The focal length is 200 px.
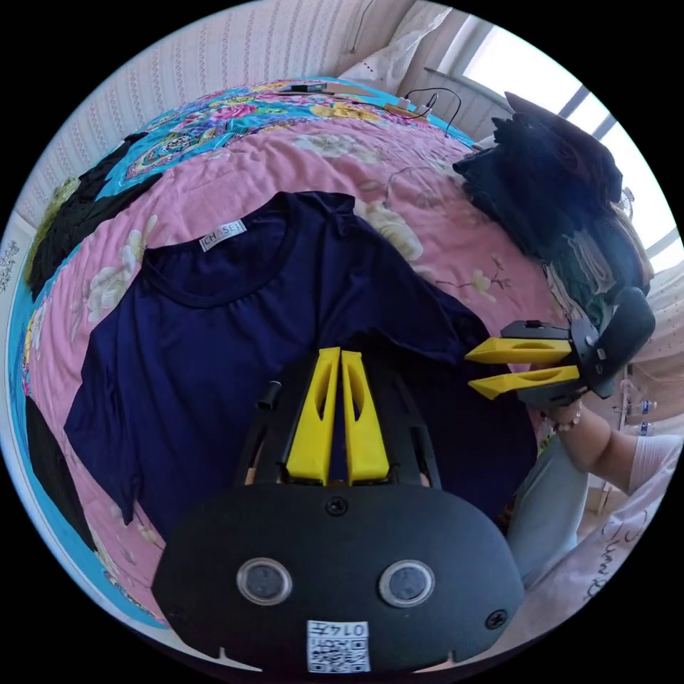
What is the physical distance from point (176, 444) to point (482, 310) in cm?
37.9

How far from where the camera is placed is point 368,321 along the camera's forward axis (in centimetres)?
19.5

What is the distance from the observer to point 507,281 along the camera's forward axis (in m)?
0.25

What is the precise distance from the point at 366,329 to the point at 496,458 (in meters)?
0.23

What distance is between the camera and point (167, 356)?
0.487ft

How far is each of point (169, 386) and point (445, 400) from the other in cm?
27.8

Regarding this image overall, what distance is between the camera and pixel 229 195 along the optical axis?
19.1 cm

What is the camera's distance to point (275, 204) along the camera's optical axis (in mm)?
197

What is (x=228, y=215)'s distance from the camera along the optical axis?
18.9cm

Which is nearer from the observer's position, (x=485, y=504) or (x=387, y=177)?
(x=485, y=504)

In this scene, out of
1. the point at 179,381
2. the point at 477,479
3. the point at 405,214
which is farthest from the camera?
the point at 405,214

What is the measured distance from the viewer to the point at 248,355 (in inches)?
6.54

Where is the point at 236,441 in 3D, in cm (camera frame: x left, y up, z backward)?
(9.5, -8.1, -14.7)

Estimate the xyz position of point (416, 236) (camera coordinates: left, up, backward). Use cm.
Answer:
(-9.5, 14.9, -23.4)

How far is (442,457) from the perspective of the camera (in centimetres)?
17.8

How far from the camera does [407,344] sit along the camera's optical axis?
0.632 feet

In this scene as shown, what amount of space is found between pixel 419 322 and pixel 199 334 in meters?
0.22

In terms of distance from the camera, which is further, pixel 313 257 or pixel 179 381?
pixel 313 257

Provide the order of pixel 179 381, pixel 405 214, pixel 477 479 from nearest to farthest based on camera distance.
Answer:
pixel 179 381 → pixel 477 479 → pixel 405 214

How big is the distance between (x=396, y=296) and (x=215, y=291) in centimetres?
18.9

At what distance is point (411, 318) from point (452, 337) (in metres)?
0.05

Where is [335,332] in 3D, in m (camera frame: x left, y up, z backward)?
(0.009, 0.015, -0.189)

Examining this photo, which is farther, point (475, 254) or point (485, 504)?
point (475, 254)
